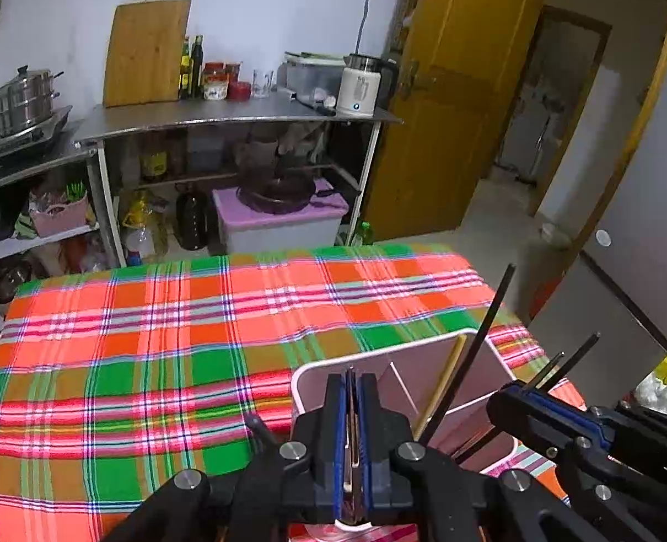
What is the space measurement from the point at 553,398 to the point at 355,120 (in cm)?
119.9

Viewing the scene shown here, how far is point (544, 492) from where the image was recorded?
5.1cm

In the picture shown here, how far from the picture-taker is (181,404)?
0.279m

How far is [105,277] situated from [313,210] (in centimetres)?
102.8

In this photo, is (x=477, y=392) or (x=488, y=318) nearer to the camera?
(x=488, y=318)

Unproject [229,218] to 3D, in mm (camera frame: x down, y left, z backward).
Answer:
(-206, 399, -1251)

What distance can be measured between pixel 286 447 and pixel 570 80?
3929 millimetres

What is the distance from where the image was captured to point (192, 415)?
0.273 m

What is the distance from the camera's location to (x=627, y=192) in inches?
28.81

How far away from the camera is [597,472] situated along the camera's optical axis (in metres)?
0.073

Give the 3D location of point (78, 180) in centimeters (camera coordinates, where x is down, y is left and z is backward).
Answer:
(-31.1, 83.2, -84.1)

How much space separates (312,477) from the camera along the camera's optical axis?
7.1 centimetres

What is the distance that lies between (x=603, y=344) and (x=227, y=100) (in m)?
1.629

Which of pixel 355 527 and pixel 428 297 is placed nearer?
pixel 355 527

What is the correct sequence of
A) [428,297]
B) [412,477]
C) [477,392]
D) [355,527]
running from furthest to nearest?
[428,297]
[477,392]
[355,527]
[412,477]

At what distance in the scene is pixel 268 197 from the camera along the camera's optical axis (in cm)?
129.3

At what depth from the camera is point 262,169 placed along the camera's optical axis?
139.1cm

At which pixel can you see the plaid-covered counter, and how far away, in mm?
(138, 352), 319 mm
